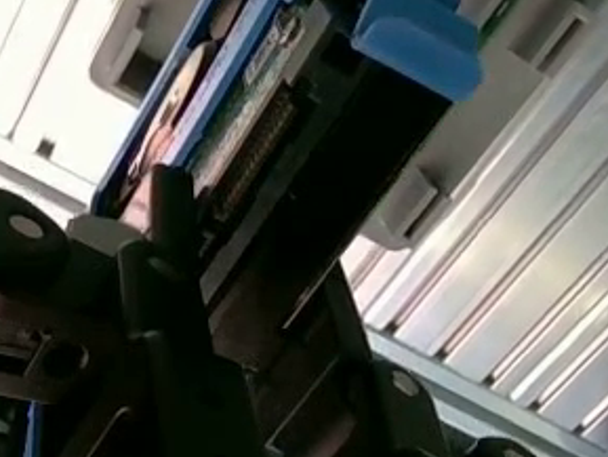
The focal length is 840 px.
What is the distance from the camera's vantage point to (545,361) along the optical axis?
0.556 m

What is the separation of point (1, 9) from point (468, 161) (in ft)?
0.860

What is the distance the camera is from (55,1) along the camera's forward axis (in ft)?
1.397

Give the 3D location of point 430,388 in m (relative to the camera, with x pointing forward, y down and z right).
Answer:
(0.558, 0.106, 0.082)

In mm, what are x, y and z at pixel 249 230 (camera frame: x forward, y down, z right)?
(137, 0, -9)

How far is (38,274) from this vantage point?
0.105 m

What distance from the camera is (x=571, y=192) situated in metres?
0.505

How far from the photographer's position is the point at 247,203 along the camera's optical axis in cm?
14.0

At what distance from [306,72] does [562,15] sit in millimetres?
328

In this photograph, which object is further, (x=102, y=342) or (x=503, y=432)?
(x=503, y=432)

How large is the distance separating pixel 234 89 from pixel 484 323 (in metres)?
0.401

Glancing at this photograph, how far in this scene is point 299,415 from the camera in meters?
0.133

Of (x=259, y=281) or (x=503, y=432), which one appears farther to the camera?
(x=503, y=432)

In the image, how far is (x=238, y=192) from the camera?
0.467 ft

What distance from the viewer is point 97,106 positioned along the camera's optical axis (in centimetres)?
45.2

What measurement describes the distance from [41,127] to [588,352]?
0.366m

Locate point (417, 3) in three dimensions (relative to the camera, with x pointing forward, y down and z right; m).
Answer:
(0.126, -0.032, 0.016)

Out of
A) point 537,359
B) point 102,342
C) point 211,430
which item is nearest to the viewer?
point 211,430

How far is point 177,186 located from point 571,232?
0.412m

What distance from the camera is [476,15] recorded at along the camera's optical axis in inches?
16.84

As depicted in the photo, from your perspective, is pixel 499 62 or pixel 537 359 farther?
pixel 537 359

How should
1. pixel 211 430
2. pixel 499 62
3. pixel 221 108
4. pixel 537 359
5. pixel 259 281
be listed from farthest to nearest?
pixel 537 359 → pixel 499 62 → pixel 221 108 → pixel 259 281 → pixel 211 430
